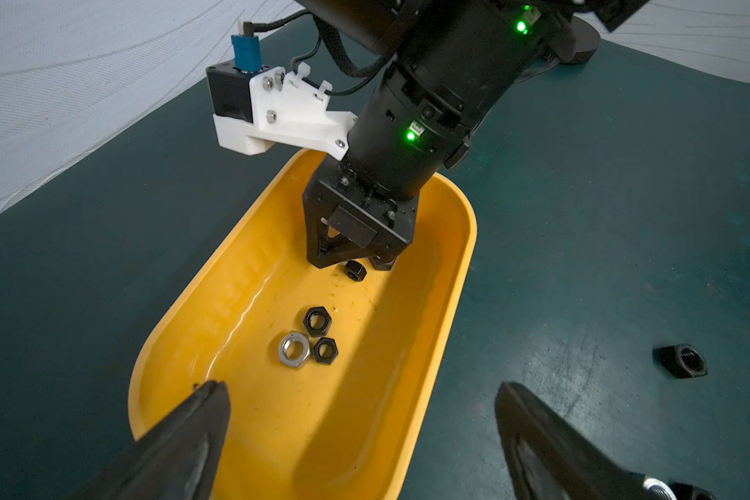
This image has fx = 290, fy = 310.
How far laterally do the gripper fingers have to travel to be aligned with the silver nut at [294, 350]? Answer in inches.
Something like 2.1 inches to the left.
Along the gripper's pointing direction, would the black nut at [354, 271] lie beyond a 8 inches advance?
no
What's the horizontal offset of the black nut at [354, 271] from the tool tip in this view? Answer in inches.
It's 0.3 inches to the left.
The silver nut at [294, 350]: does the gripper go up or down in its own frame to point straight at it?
Move down.
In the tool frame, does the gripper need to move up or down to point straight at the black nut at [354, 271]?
It's down.
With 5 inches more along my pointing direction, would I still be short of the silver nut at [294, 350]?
no
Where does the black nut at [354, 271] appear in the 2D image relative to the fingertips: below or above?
In the 2D image, the black nut at [354, 271] is above the fingertips.
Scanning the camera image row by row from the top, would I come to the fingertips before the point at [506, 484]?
Yes.
